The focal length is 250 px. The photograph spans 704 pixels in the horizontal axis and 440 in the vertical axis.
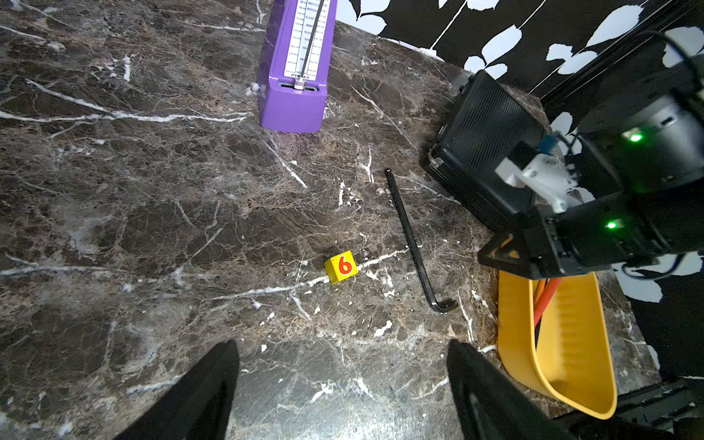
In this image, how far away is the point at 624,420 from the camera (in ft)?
1.27

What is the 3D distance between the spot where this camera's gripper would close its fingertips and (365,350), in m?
0.23

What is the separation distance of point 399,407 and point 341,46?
0.56m

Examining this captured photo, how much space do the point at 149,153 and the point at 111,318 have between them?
0.553 ft

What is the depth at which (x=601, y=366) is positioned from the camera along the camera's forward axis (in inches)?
14.64

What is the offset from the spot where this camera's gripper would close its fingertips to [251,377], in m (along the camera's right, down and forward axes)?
(-0.097, 0.103, 0.153)

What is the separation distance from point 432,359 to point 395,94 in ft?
1.43

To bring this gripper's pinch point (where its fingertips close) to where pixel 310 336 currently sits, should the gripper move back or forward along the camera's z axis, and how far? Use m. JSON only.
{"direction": "forward", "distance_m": 0.186}

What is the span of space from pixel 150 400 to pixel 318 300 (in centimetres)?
17.0

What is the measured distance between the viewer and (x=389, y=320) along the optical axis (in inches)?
12.73

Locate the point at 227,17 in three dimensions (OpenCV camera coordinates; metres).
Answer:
(-0.196, -0.301, 0.402)

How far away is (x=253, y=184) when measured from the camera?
12.55 inches

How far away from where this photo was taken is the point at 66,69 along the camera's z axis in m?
0.28

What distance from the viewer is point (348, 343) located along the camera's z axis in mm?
293

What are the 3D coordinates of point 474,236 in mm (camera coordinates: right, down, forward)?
(227, 36, 439)

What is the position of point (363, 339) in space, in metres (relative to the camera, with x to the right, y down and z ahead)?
(0.020, 0.144, 0.302)

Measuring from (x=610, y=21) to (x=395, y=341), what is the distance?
81.7cm

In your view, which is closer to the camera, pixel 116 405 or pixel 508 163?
pixel 116 405

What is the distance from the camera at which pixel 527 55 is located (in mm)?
621

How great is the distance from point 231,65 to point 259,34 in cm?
9.1

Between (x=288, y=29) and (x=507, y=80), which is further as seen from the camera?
(x=507, y=80)

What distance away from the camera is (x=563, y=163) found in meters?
0.25

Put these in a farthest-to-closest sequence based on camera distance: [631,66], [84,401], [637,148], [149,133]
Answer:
[631,66]
[149,133]
[84,401]
[637,148]

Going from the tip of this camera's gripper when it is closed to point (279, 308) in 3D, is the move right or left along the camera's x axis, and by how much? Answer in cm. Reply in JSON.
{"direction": "left", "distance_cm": 7.6}

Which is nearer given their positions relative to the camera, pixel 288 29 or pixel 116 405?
pixel 116 405

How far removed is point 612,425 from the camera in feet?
1.26

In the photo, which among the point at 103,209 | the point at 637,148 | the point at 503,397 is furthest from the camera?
the point at 103,209
